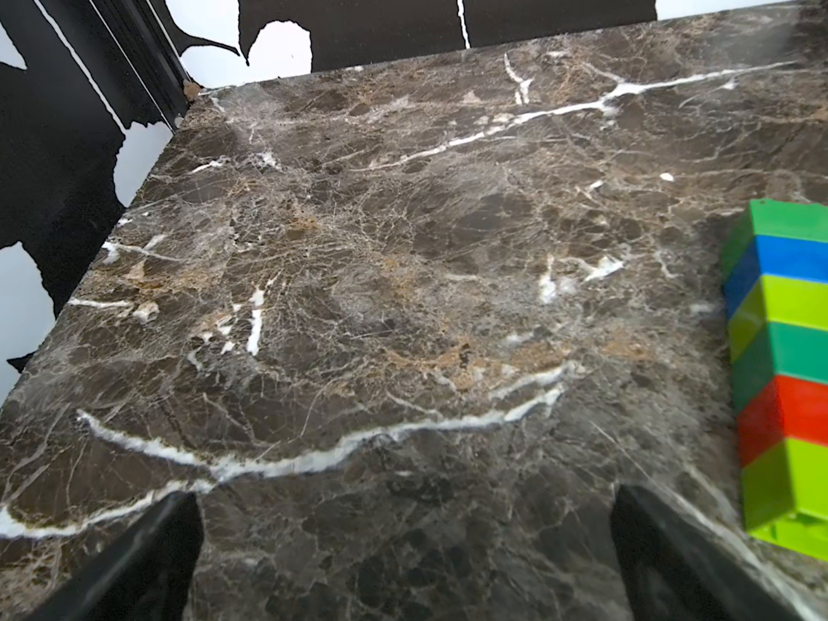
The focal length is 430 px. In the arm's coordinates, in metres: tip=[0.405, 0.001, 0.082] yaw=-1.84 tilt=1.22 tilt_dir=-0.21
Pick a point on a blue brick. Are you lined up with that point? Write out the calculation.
Blue brick: at (799, 258)
Going straight down, the gripper lands at: (434, 567)
Error right in the image ≈ 0.142 m
Error up in the image ≈ 0.078 m
Image right, in the arm's axes = (cos(yaw), sin(yaw)) = (cos(-1.84), sin(-1.84)) = (-0.266, -0.964)
Image up, in the arm's axes = (-sin(yaw), cos(yaw)) = (0.964, -0.266)
Move = error right × image right + error up × image up = 0.142 × (-0.266, -0.964) + 0.078 × (0.964, -0.266) = (0.037, -0.158) m
New position = tip + move = (0.405, 0.001) + (0.037, -0.158) = (0.442, -0.157) m
Length of the move = √(0.037² + (-0.158)²) = 0.162 m
Lined up (within 0.02 m)? 0.162 ≥ 0.02, so no
